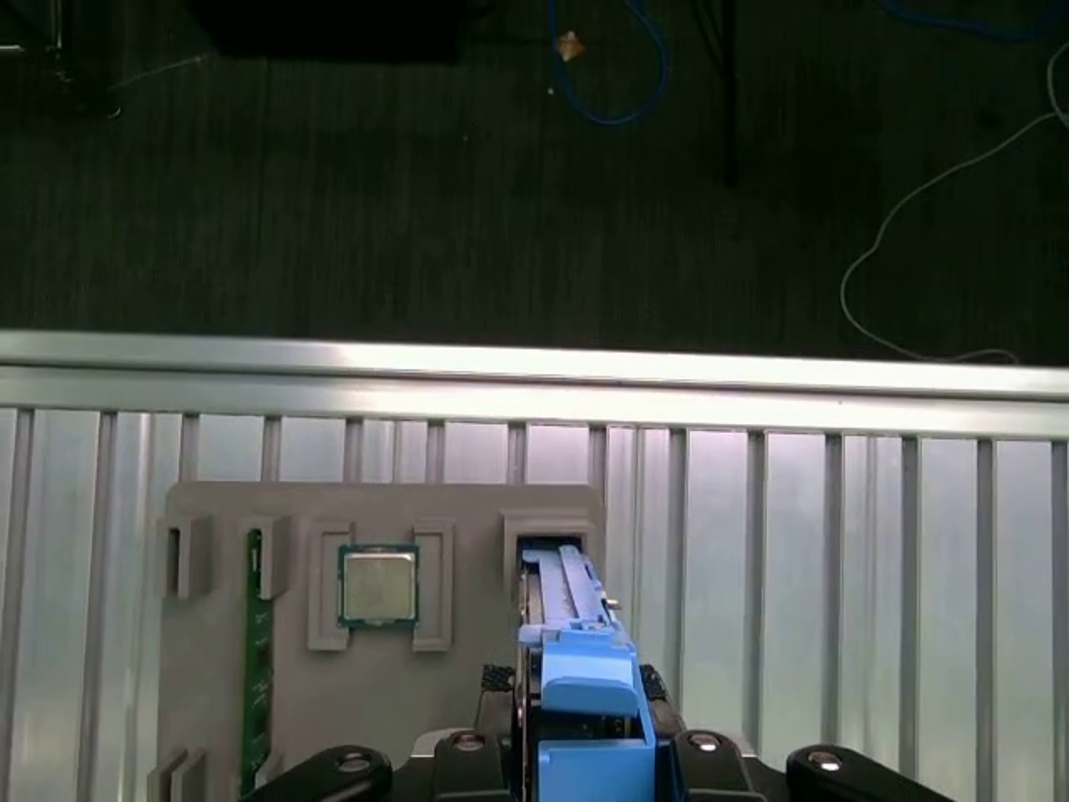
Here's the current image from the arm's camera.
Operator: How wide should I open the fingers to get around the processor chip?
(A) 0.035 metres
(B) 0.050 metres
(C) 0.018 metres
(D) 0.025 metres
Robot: A
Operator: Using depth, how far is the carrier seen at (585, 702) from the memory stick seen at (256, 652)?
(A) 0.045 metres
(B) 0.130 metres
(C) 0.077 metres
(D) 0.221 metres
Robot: D
